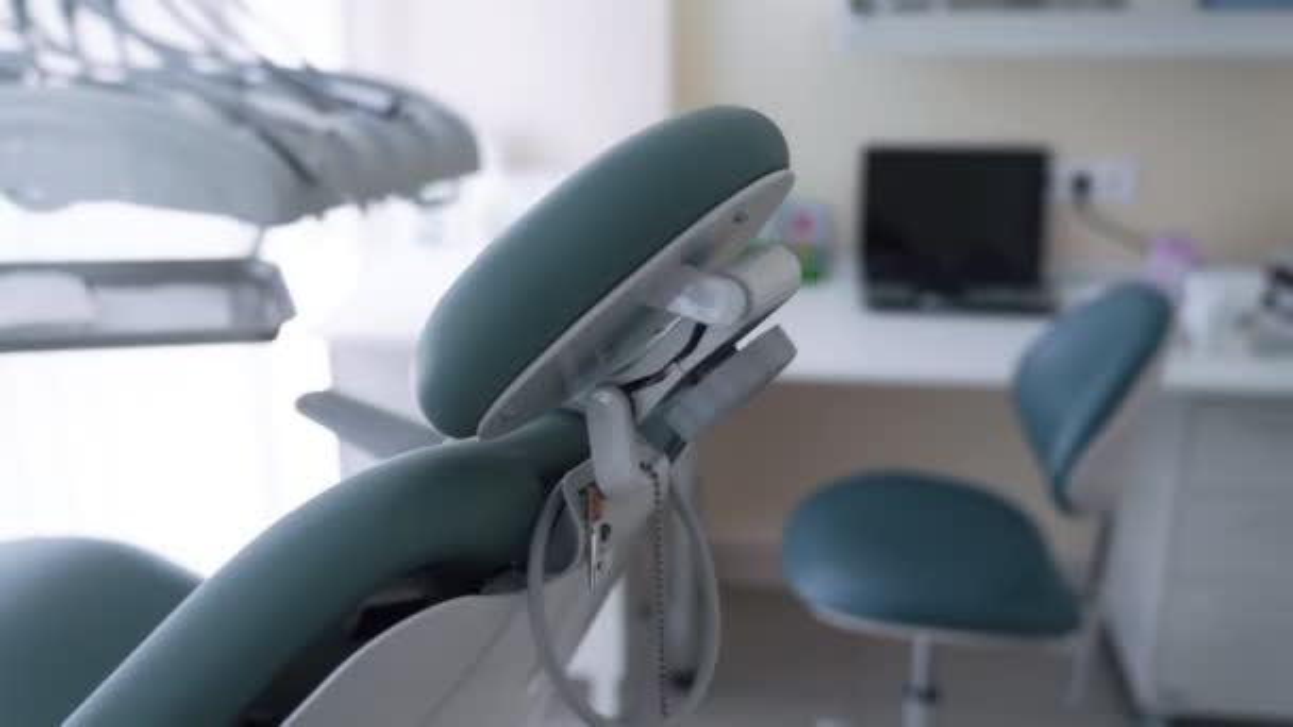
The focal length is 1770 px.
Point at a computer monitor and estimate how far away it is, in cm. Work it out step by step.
Pixel: (955, 226)
Edge pixels: (860, 224), (1045, 230)
Apparent size = sqrt((1045 - 860)**2 + (230 - 224)**2) = 185 px
Physical size ~ 34.5 cm
Distance = focal length * physical size / apparent size = 1770 * 34.5 / 185 = 330.1 cm
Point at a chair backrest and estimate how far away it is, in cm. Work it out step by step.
Pixel: (1089, 387)
Edge pixels: (1051, 496), (1132, 283)
Apparent size = sqrt((1132 - 1051)**2 + (496 - 283)**2) = 228 px
Physical size ~ 33.5 cm
Distance = focal length * physical size / apparent size = 1770 * 33.5 / 228 = 260.1 cm
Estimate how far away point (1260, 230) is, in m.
3.380
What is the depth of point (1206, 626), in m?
3.014
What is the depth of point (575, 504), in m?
1.648
